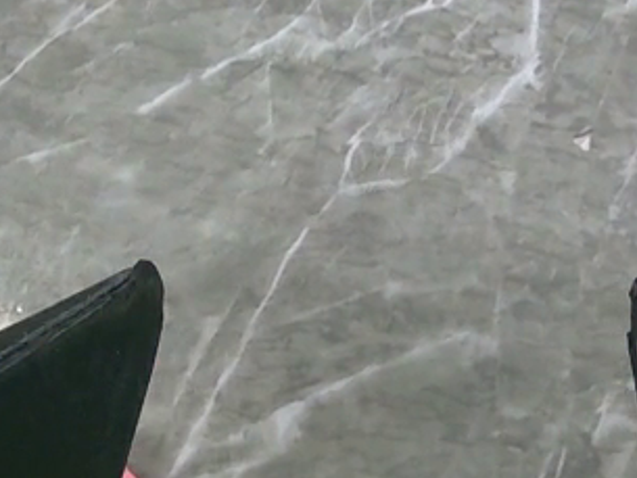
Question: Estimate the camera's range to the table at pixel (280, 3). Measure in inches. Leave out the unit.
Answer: 13.9

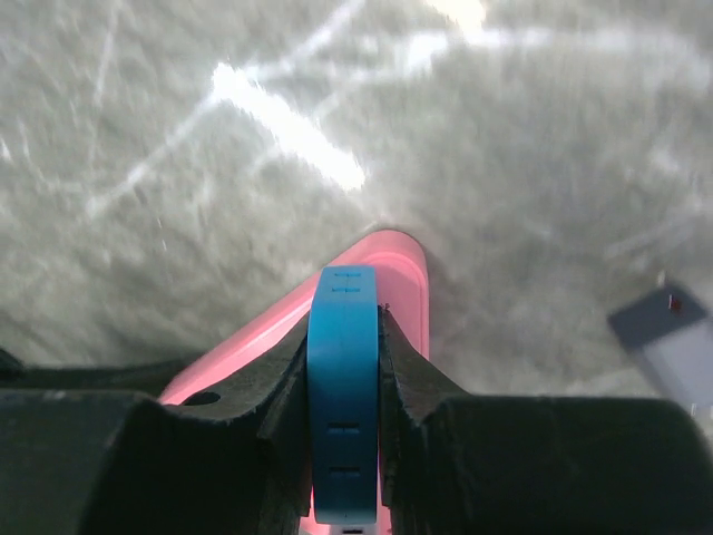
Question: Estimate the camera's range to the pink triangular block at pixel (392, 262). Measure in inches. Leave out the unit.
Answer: 6.3

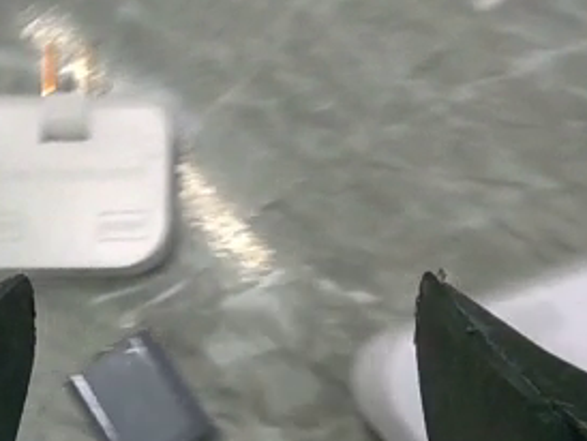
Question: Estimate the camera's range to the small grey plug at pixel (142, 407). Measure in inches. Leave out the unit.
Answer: 8.9

